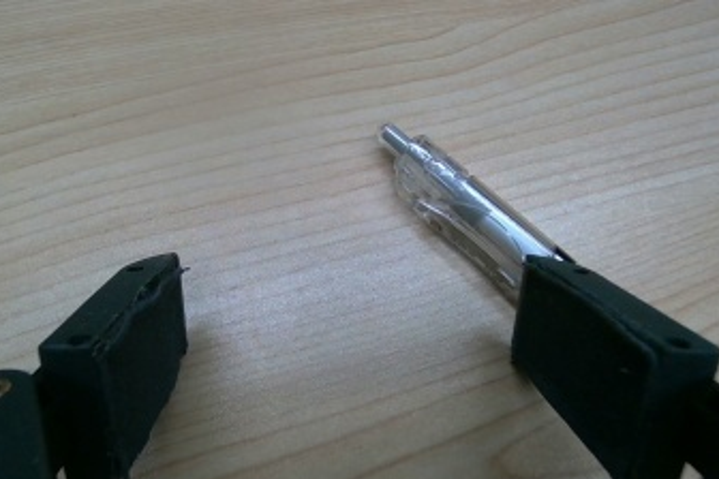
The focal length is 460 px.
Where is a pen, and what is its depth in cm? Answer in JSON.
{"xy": [450, 197], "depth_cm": 11.4}
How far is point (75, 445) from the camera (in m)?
0.066
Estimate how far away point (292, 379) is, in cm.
10.1
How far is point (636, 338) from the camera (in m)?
0.062
